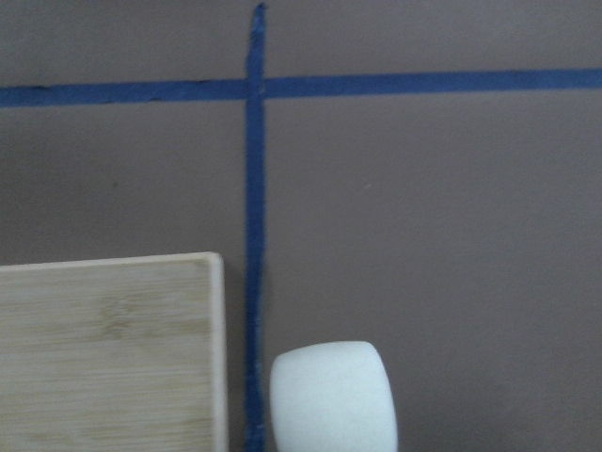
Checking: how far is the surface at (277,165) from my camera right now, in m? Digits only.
0.213
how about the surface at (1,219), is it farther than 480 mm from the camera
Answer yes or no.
No
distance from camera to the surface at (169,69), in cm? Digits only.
21.2
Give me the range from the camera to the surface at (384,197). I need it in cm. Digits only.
21.5
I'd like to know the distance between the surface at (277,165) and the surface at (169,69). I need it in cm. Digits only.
7.0
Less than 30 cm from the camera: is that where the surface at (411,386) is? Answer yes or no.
Yes
